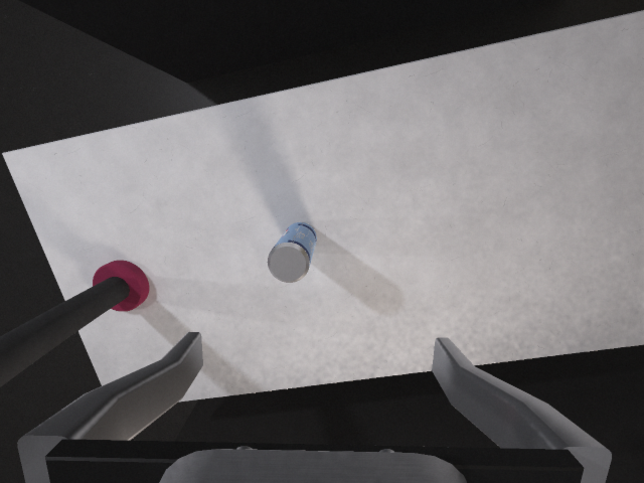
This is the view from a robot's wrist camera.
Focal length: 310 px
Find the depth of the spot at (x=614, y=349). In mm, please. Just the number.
831

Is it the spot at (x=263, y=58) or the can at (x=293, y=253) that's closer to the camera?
can at (x=293, y=253)

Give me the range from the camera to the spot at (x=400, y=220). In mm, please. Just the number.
498

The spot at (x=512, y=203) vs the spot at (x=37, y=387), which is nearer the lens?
spot at (x=512, y=203)

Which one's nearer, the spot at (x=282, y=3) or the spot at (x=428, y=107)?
spot at (x=428, y=107)

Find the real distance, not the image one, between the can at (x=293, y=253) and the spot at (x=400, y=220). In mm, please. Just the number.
205

